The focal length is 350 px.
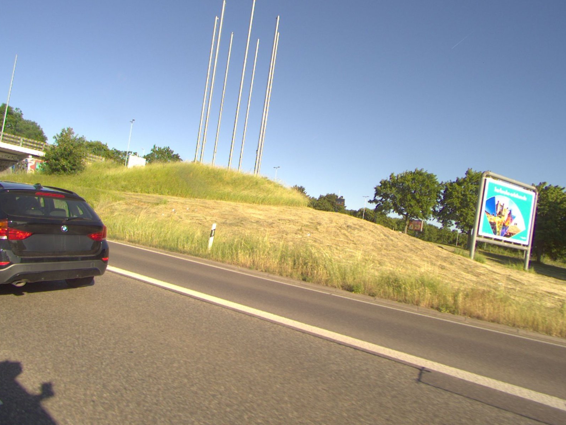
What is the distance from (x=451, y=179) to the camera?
69.1 m

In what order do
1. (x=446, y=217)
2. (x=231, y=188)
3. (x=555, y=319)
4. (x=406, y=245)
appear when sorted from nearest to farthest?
(x=555, y=319), (x=406, y=245), (x=231, y=188), (x=446, y=217)

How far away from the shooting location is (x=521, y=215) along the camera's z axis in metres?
34.6

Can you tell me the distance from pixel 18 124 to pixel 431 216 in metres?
78.7

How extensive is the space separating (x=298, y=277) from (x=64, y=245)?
6864 millimetres

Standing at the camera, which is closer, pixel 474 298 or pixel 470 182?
pixel 474 298

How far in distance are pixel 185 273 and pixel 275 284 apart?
2.26 m

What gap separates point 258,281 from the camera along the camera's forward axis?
8951 millimetres

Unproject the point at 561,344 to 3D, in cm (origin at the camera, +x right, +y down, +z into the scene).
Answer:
(567, 259, 731)

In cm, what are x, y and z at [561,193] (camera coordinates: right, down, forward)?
(4584, -303, 5973)

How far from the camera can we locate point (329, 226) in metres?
24.0

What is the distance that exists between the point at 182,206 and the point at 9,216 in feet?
62.7

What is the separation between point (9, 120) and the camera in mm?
62509

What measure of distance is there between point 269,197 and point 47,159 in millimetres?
25082

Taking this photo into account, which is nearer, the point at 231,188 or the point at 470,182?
the point at 231,188

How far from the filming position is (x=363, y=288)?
917 cm

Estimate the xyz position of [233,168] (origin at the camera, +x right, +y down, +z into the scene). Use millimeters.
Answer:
(-5185, -4411, 36361)

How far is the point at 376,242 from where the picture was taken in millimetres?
22119

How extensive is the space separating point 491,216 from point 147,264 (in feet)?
107

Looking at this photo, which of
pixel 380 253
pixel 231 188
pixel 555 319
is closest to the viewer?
pixel 555 319

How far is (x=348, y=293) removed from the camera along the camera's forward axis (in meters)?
9.08

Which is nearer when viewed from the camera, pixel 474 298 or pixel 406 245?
pixel 474 298

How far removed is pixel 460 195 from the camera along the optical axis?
214ft
